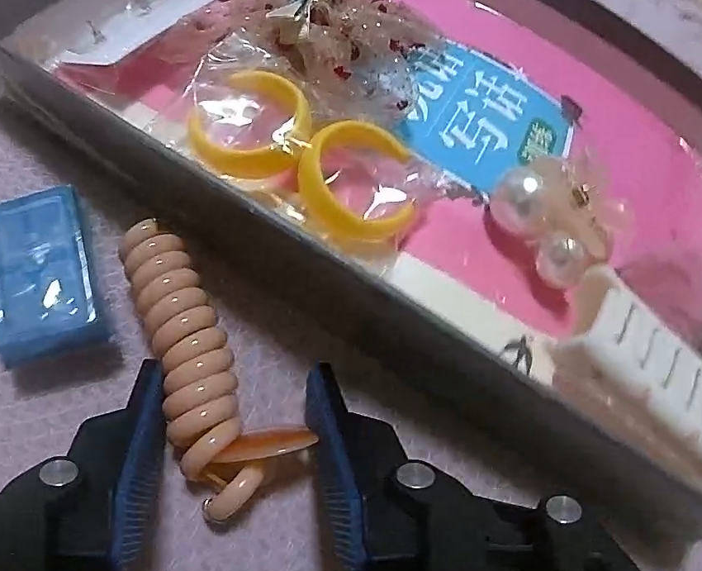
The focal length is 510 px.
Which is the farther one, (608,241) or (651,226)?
(651,226)

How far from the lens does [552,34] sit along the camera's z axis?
24.5cm

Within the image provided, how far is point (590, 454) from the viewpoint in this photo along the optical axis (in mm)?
111

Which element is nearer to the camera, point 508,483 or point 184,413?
point 184,413

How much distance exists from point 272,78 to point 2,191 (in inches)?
3.76

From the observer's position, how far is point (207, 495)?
112 millimetres

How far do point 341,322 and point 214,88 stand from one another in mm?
82

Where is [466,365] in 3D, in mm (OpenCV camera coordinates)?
(26, 18, 112)

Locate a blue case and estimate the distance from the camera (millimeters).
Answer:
(43,276), 106 millimeters

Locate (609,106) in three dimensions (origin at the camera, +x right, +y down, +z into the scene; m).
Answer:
(0.141, -0.088, 0.231)

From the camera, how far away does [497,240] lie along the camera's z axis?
0.165m

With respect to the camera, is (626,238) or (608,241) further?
(626,238)

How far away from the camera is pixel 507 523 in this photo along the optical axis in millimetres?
79

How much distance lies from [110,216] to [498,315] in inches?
4.77

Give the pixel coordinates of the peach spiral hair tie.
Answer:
(187, 346)

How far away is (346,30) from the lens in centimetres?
16.2

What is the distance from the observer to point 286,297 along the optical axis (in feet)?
0.439

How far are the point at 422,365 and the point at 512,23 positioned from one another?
0.719ft

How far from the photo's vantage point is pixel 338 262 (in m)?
0.108

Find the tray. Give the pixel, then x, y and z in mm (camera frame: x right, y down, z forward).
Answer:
[208,222], at (-36, -16, 125)
